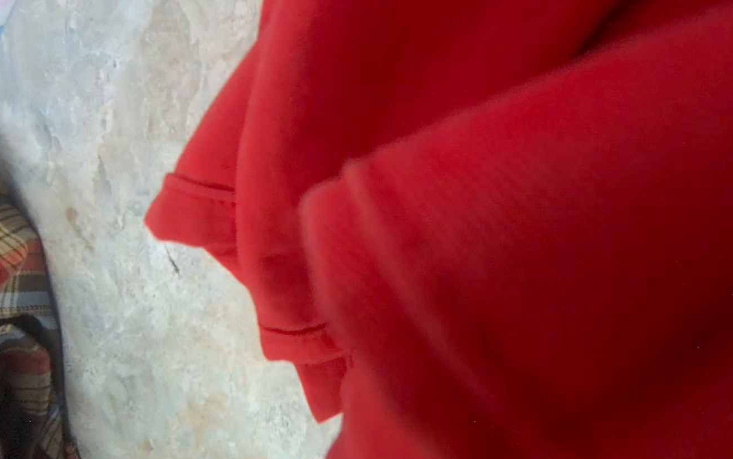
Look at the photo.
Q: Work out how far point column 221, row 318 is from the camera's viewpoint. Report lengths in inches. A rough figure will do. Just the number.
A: 7
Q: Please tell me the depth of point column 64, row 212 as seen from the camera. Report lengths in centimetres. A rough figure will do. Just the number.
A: 22
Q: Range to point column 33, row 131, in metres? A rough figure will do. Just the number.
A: 0.22
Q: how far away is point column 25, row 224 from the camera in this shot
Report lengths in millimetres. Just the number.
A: 234
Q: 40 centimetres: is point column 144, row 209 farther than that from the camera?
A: no
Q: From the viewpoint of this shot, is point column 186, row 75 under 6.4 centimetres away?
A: no
